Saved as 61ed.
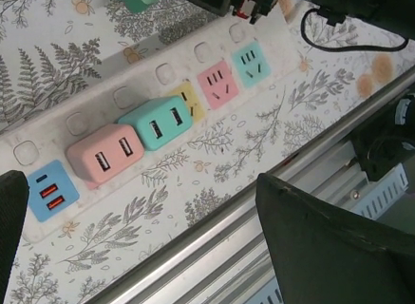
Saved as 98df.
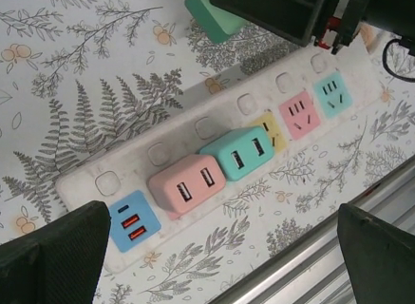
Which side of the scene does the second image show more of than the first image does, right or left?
left
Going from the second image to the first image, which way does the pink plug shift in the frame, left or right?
left
